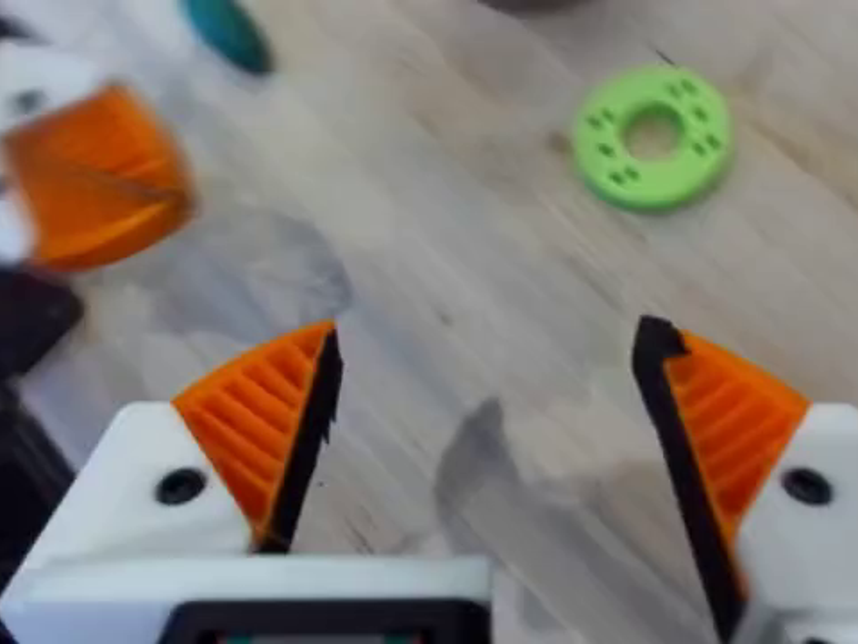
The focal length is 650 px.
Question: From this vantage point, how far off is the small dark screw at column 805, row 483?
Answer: Around 126 mm.

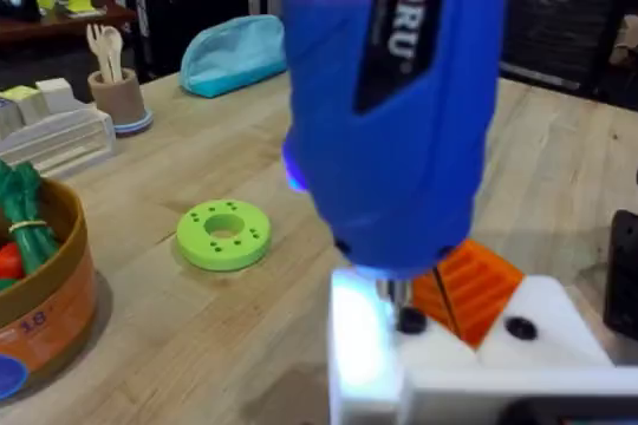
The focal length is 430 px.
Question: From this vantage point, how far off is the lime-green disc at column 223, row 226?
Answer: Around 429 mm.

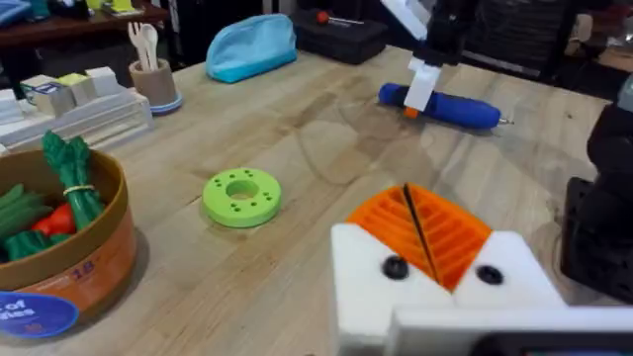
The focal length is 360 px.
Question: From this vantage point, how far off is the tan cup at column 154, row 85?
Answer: Around 546 mm.

